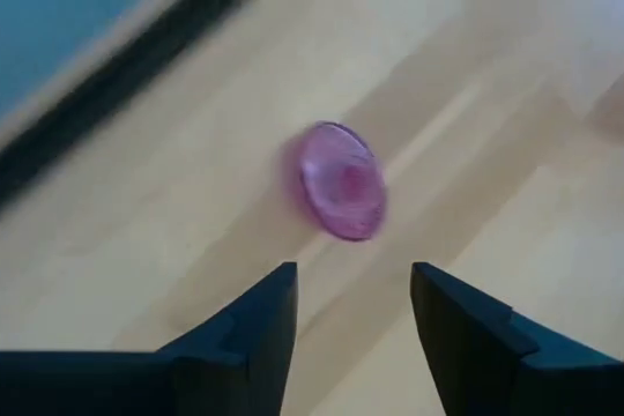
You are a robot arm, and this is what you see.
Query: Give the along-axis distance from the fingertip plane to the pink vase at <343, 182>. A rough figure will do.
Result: approximately 8cm
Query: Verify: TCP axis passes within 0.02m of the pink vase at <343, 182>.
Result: yep
